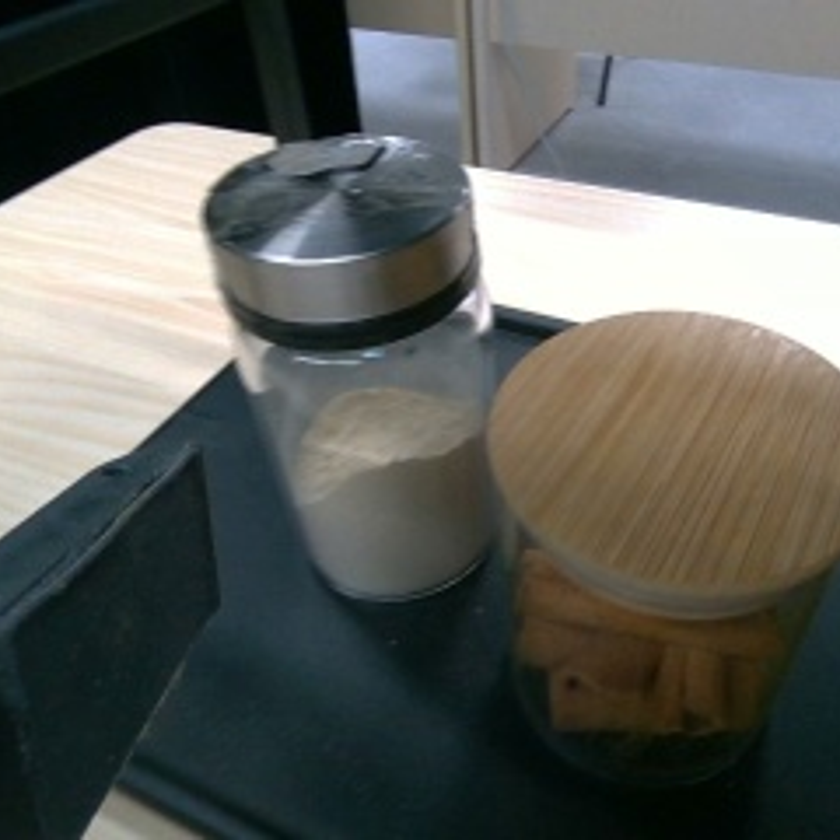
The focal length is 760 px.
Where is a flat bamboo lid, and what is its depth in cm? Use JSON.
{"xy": [677, 526], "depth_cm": 13.6}
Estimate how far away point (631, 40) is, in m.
1.637
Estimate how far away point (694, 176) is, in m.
2.006
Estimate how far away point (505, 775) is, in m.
0.196
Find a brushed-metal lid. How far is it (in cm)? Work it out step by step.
Pixel: (348, 243)
Endpoints: (211, 241), (474, 241)
Size in pixels = 474 - 211 = 263 px
Physical size ≈ 5.3 cm
Distance = focal length × physical size / size in pixels = 760 × 5.3 / 263 = 15.3 cm
